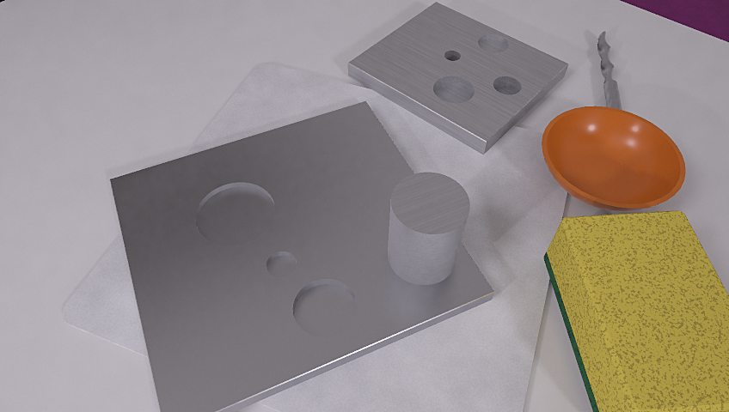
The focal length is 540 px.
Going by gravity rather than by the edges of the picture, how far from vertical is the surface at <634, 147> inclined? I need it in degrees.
44°

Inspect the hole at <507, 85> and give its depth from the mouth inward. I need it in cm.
1.1 centimetres

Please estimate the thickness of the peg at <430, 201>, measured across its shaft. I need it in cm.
4.0 centimetres

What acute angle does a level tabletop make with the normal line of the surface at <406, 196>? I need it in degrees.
90°

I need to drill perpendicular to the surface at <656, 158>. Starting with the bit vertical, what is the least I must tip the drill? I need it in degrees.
53°

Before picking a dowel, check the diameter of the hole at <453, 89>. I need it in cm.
3.0 centimetres

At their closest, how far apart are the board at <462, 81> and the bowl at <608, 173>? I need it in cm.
2.9 centimetres

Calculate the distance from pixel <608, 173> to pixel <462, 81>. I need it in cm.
12.4 centimetres

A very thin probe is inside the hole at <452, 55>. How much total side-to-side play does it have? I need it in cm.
1.3 centimetres

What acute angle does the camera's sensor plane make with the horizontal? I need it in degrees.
37°

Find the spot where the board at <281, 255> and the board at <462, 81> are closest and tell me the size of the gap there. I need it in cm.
2.0 centimetres

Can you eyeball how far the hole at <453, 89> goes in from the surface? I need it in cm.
1.0 centimetres

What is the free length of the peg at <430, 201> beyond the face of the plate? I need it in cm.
5.0 centimetres

